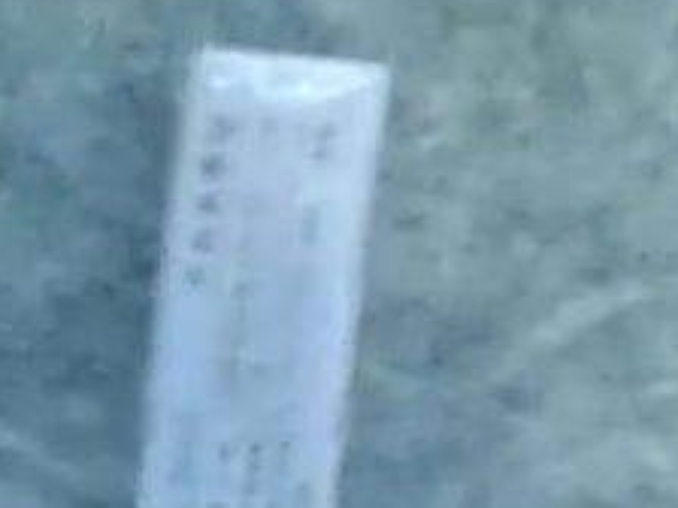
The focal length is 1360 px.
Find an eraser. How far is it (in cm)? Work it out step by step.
Location: (261, 367)
Endpoints: (145, 416), (343, 441)
Size in pixels = √((343 − 145)² + (441 − 416)²) = 200 px
Physical size ≈ 1.8 cm
Depth = focal length × physical size / size in pixels = 1360 × 1.8 / 200 = 12.2 cm
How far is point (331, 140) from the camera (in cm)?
11.9
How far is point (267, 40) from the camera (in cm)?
12.2
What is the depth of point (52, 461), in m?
0.127
